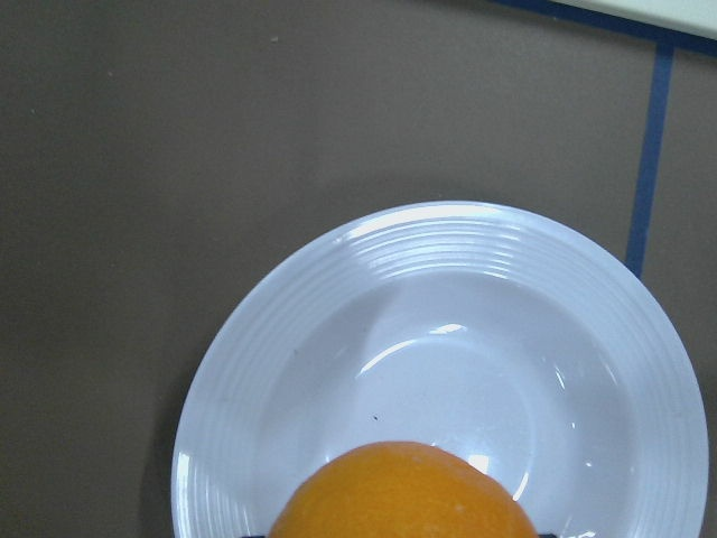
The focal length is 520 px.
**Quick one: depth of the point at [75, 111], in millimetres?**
229 mm

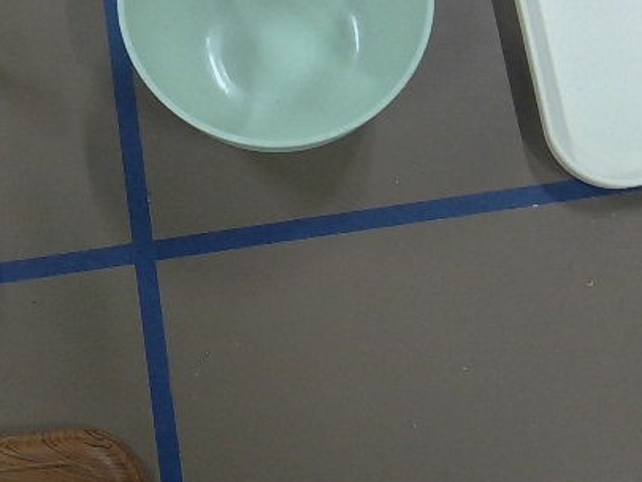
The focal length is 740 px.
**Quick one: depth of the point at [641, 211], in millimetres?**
367 mm

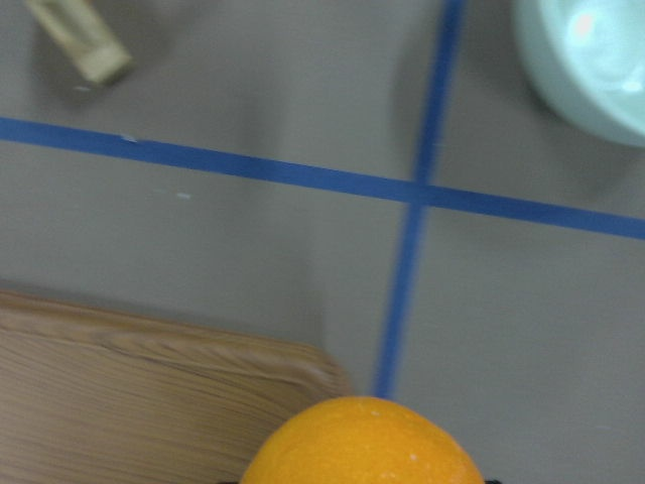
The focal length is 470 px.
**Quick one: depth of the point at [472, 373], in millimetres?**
229 mm

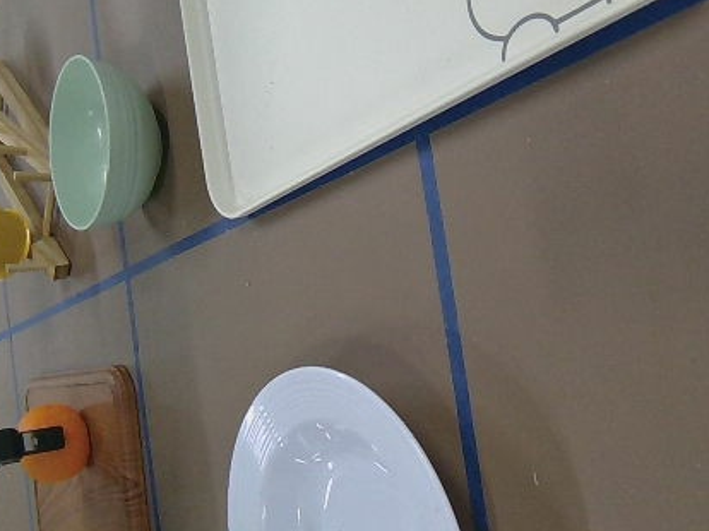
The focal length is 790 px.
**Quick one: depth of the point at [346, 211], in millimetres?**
454 mm

